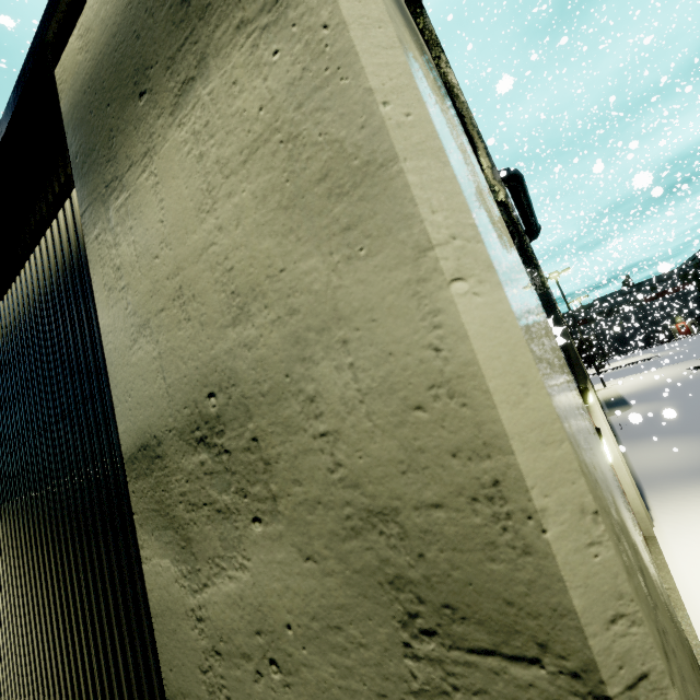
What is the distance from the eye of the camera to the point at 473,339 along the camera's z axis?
16.5 inches

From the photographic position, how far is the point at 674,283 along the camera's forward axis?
60781 millimetres

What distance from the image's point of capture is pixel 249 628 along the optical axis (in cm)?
63

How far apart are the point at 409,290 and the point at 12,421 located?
2.63 metres

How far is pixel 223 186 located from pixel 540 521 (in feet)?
2.39

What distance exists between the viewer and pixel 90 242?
98cm

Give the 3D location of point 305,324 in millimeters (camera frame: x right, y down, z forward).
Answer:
(-71, -41, 558)

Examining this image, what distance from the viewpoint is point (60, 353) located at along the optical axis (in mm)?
1645

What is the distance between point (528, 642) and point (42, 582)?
242cm

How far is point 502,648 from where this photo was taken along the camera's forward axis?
1.32 feet

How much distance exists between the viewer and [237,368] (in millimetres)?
646

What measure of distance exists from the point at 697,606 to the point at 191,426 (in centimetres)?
676

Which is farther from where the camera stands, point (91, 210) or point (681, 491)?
point (681, 491)

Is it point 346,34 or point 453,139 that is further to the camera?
point 453,139

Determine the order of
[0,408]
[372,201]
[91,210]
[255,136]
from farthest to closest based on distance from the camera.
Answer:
[0,408], [91,210], [255,136], [372,201]

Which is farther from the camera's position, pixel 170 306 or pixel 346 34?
pixel 170 306

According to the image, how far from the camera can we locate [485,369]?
0.41 meters

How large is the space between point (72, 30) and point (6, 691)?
346 centimetres

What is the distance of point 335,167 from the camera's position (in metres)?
0.53

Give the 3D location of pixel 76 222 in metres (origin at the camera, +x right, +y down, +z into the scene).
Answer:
(-1.21, -0.56, 1.54)

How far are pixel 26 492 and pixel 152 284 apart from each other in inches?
76.7

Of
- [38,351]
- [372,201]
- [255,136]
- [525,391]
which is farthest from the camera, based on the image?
[38,351]

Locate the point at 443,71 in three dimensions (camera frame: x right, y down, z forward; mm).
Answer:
(416, -1237, 1556)
